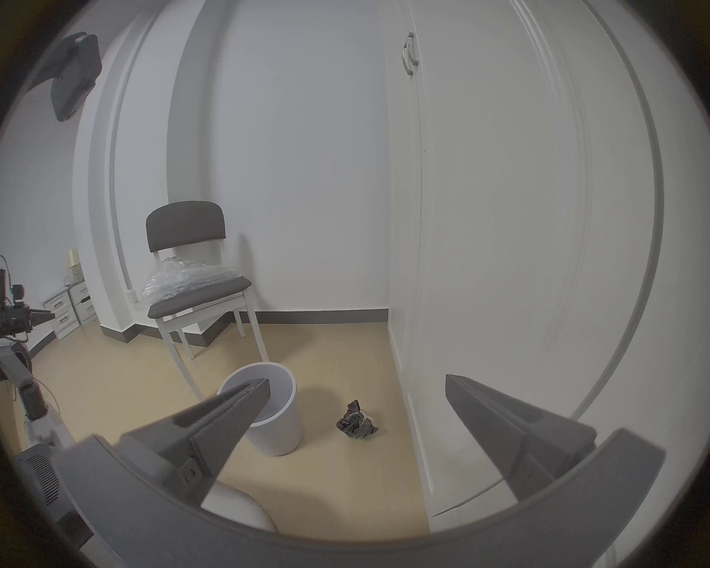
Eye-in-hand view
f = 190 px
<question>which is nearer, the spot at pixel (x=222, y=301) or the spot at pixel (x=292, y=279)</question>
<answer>the spot at pixel (x=222, y=301)</answer>
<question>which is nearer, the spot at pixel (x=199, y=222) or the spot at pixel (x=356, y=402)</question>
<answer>the spot at pixel (x=356, y=402)</answer>
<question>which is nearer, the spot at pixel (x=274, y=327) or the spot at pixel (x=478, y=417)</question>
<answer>the spot at pixel (x=478, y=417)</answer>
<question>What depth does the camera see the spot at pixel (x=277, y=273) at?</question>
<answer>around 1080 mm</answer>
